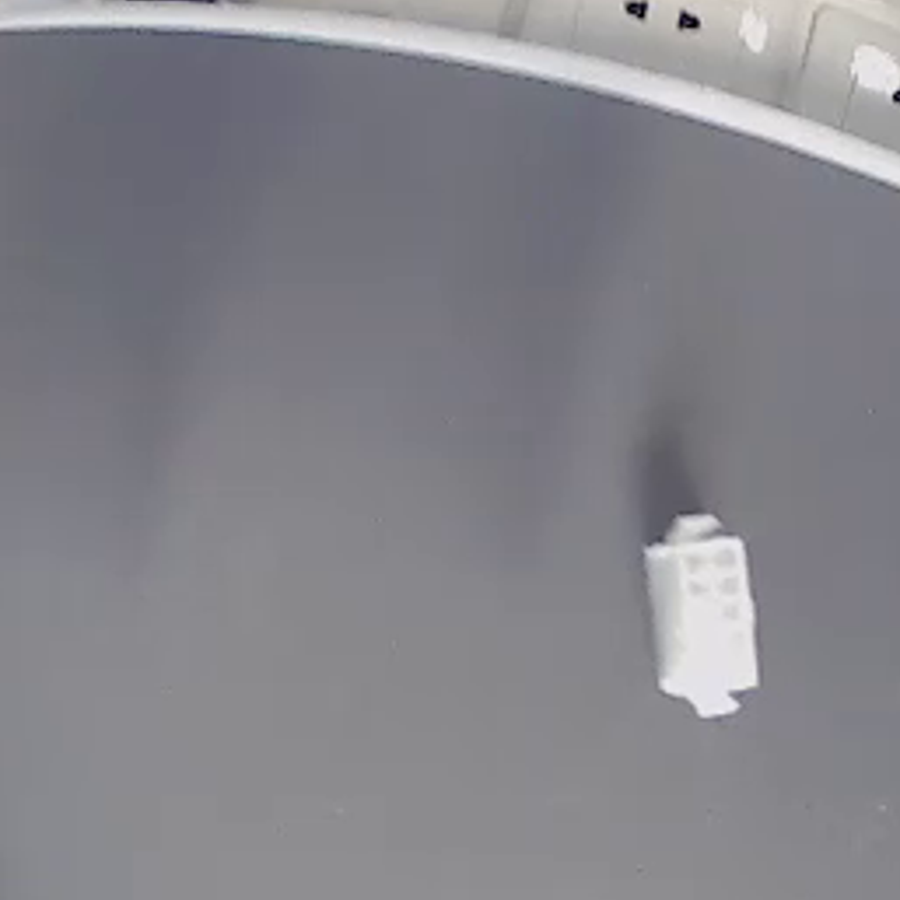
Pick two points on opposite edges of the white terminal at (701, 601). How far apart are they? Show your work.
True span ≈ 3.0 cm
Endpoints: (691, 515), (715, 716)
Span in pixels = sqrt((715 - 691)^2 + (716 - 515)^2) = 202 px
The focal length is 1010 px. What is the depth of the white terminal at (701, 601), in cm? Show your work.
Depth = focal length * true span / span in pixels = 1010 * 3.0 / 202 = 15.0 cm
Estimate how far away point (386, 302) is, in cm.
16.5
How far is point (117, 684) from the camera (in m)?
0.156
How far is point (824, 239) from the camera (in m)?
0.169
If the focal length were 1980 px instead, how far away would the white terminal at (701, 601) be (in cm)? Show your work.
Depth = focal length * true span / span in pixels = 1980 * 3.0 / 202 = 29.4 cm
